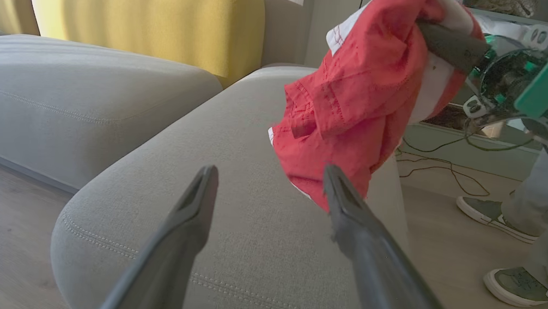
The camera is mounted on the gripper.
Does the spot at pixel (x=358, y=127) sit beyond the 20 in mark from the camera?
=> no
Can you see whether the spot at pixel (x=247, y=128) or the spot at pixel (x=291, y=268) is farther from the camera?
=> the spot at pixel (x=247, y=128)
Depth reading at the spot at pixel (x=52, y=135)? No need to be exact.
=> 27 in
